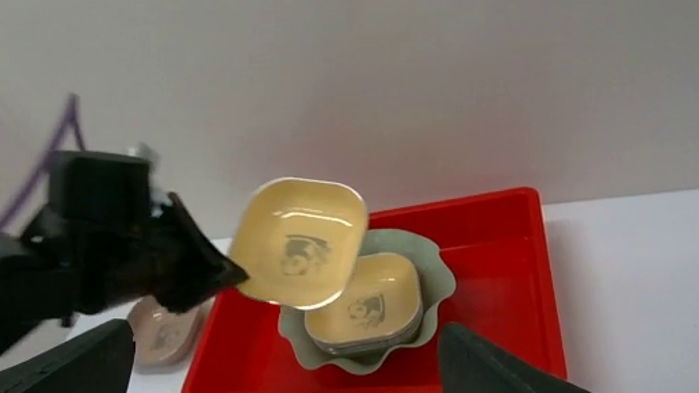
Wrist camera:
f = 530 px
Determine the physical width of the yellow dish at (301, 229). I need it in millimeters.

132

